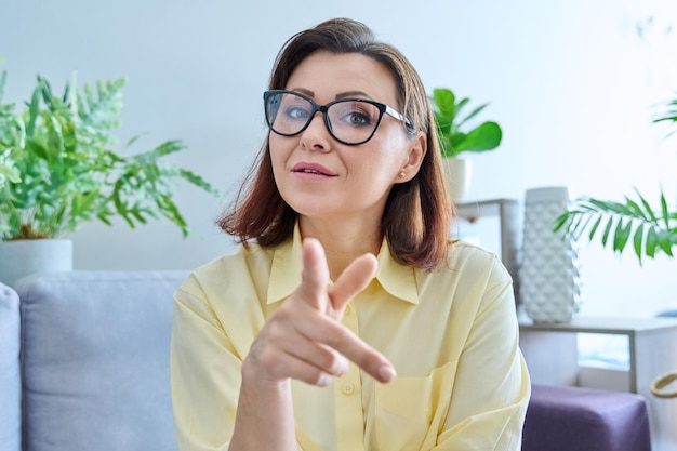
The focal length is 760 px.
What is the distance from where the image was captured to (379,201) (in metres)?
1.24

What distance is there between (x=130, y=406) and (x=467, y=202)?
121 centimetres

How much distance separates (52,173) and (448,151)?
115cm

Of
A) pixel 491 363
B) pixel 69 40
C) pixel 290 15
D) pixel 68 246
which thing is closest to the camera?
pixel 491 363

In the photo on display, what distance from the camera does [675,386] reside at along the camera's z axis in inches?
80.7

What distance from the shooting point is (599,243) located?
3.63m

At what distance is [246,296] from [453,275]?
33 cm

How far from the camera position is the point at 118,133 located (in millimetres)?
2018

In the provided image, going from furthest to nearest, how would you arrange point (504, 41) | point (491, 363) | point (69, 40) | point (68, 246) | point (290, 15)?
point (504, 41) > point (290, 15) > point (69, 40) > point (68, 246) > point (491, 363)

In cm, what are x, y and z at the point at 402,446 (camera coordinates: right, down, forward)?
(10, 34, 116)

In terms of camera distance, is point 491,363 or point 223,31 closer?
point 491,363

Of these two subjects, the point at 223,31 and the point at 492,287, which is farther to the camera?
the point at 223,31

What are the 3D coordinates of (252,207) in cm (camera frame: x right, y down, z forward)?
(-14, -3, 124)

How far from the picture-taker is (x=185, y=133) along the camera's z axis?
216cm

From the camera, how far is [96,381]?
4.65 feet

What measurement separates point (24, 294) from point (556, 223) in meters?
1.44

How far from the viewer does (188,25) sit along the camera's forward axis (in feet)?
7.14

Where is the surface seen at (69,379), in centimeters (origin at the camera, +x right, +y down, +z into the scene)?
(-49, 28, 139)

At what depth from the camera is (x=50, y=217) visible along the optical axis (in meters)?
1.61

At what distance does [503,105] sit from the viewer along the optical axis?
10.4ft

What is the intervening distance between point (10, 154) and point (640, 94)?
3316 mm

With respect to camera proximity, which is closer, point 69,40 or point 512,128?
point 69,40

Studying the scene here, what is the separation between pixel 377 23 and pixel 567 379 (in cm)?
139
